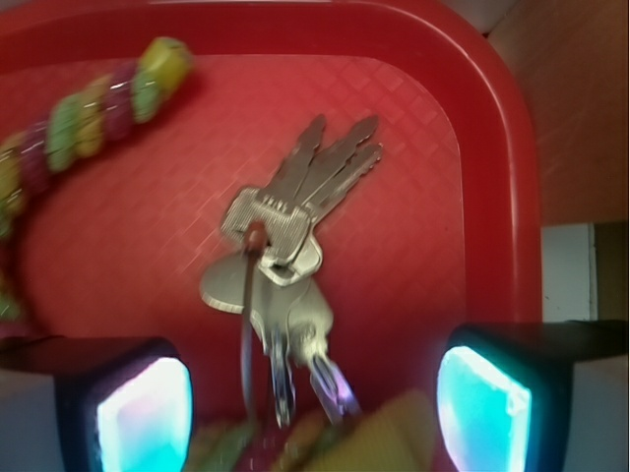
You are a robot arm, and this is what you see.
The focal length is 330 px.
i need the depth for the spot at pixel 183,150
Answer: 10.9 centimetres
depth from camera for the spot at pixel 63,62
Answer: 10.6 centimetres
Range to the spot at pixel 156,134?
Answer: 10.8 centimetres
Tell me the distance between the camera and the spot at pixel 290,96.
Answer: 11.3 centimetres
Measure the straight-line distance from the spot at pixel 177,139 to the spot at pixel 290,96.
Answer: 4.2 centimetres
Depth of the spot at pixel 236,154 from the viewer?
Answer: 11.0 centimetres
